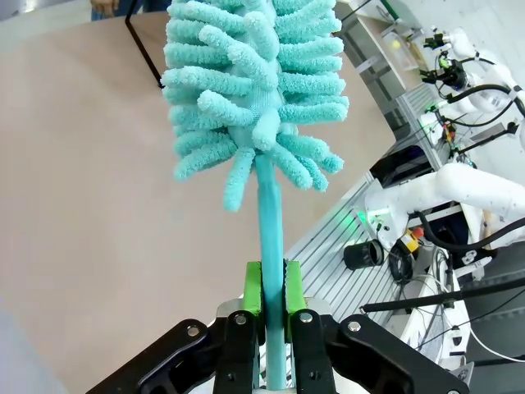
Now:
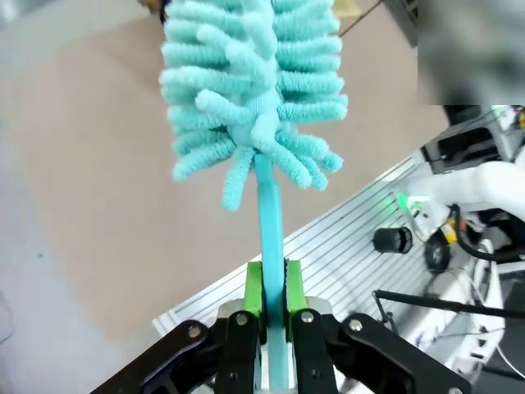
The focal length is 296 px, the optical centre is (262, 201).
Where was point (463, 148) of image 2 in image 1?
[391, 169]
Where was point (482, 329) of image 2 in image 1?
[454, 328]
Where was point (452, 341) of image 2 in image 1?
[435, 342]
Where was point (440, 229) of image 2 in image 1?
[400, 240]
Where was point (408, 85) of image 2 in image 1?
[357, 104]
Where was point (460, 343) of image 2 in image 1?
[441, 344]
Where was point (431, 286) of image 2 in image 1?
[403, 296]
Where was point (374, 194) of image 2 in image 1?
[336, 213]
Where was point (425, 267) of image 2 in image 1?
[392, 279]
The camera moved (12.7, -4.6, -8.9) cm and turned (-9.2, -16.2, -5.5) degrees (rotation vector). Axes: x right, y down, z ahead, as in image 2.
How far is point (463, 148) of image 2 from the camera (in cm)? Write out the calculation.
Same point in image 1: (391, 169)
Lens distortion: too large to triangulate
Depth ≈ 201.8 cm
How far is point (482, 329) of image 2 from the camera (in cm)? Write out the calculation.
Same point in image 1: (454, 328)
Lens distortion: too large to triangulate
Depth ≈ 92.0 cm
